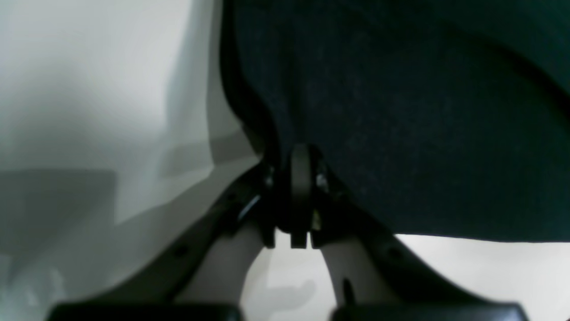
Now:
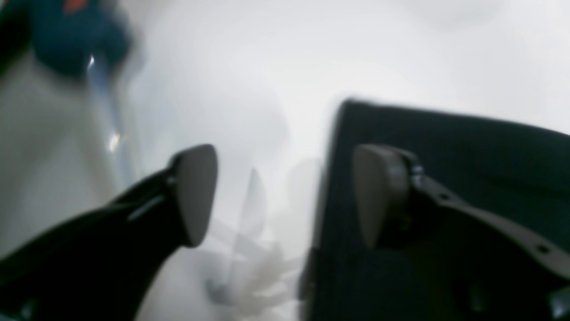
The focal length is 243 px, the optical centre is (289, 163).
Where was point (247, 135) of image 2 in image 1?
out of view
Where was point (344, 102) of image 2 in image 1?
out of view
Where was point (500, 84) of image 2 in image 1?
out of view
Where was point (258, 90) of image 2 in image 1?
out of view
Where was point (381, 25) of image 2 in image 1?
out of view
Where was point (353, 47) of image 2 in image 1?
out of view
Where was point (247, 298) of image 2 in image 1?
out of view
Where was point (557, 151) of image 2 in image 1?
out of view
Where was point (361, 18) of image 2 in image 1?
out of view
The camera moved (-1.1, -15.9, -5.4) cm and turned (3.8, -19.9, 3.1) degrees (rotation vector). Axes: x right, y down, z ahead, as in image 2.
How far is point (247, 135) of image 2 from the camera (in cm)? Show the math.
In image 1: out of view, so can't triangulate
Estimated depth ~ 17.0 cm
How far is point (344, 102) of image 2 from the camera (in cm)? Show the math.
In image 1: out of view, so can't triangulate
Estimated depth ~ 16.3 cm
